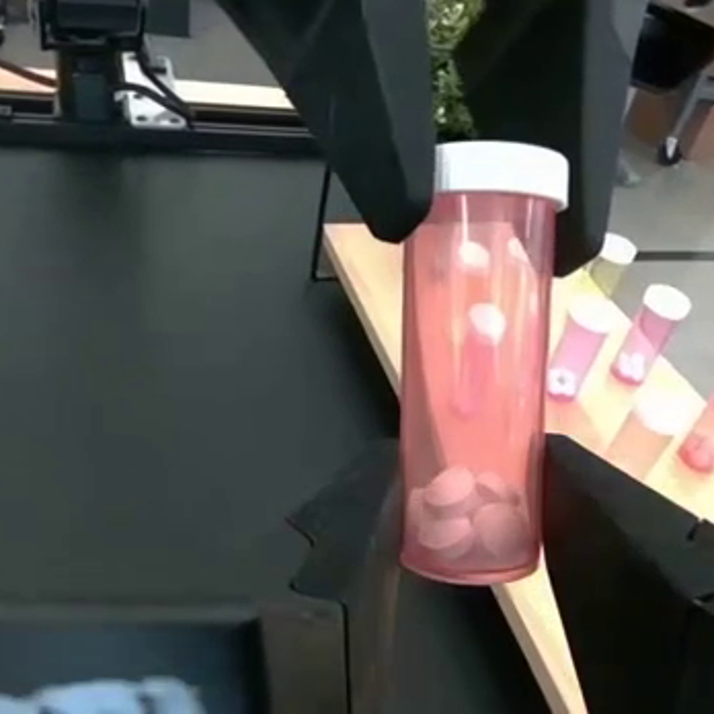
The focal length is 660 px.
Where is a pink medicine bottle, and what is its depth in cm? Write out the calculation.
Location: (479, 366)
Opposite edges: (458, 584), (491, 142)
Size in pixels = sqrt((491 - 458)^2 + (584 - 142)^2) = 443 px
Real size ≈ 6.5 cm
Distance from the camera = focal length * real size / size in pixels = 660 * 6.5 / 443 = 9.7 cm
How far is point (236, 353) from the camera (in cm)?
43.3
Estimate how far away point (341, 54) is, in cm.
9.4
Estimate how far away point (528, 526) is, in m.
0.099
